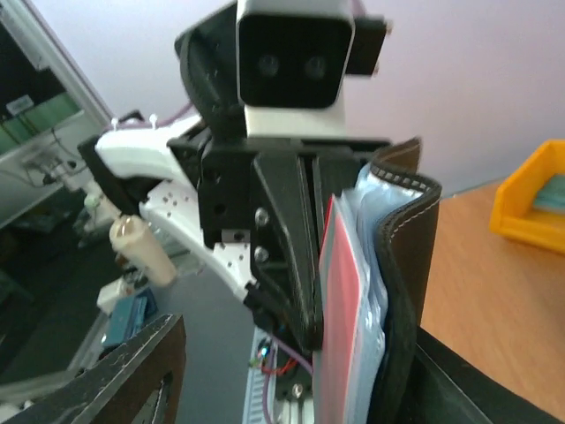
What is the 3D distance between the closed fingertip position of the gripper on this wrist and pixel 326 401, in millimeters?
22

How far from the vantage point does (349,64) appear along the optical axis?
0.14 meters

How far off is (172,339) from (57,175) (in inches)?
34.03

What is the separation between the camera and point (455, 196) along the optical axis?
25.69 inches

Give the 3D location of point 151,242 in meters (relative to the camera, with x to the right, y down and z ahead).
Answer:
(-0.287, 0.074, 0.775)

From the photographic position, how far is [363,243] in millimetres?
79

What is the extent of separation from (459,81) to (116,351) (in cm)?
69.5

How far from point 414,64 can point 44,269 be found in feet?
14.30

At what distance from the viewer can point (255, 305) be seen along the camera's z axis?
1.505 ft

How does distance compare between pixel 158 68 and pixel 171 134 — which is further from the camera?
pixel 158 68

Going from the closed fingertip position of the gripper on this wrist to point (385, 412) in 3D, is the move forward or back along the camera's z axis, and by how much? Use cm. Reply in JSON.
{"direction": "back", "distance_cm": 2.4}

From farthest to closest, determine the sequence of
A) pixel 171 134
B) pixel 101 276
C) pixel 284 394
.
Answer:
pixel 101 276 → pixel 284 394 → pixel 171 134

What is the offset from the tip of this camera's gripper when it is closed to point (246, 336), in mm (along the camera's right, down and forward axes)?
(-58, 186, 506)

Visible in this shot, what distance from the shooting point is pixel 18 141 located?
729 mm

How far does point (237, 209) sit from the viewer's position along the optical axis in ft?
0.57

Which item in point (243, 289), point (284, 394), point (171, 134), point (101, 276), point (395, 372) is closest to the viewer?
point (395, 372)

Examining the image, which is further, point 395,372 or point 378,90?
point 378,90

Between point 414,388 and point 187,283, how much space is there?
0.78 m

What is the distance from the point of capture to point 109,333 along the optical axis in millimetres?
721

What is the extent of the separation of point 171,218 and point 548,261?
51.8cm

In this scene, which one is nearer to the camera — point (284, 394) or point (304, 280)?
point (304, 280)

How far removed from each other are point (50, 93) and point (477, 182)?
916 millimetres

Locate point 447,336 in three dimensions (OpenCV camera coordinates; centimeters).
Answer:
(22.0, 16.7, 45.3)

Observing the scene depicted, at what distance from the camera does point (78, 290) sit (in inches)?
119.64

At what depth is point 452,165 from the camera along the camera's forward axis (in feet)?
2.32

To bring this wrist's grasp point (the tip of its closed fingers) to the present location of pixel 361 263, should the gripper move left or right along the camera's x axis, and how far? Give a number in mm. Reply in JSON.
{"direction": "right", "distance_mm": 16}

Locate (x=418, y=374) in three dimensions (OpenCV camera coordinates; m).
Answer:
(0.030, 0.035, 0.073)
